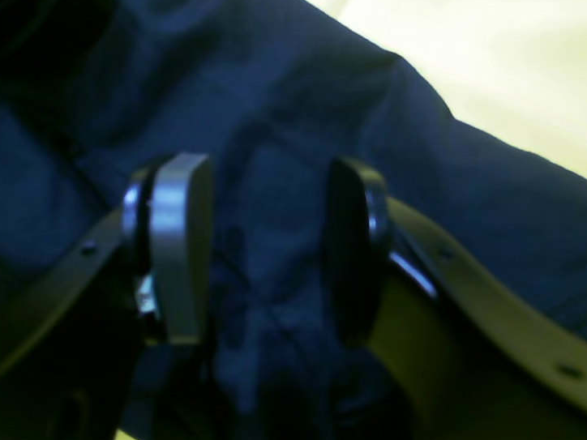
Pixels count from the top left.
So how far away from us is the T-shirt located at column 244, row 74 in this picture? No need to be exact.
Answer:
0.16m
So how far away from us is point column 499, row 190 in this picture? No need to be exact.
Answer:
0.16m
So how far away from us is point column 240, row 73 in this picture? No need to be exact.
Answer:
0.16m
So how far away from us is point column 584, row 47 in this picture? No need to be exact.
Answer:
0.22m
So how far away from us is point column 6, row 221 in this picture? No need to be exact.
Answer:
0.15m
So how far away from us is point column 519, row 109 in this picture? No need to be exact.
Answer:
0.22m
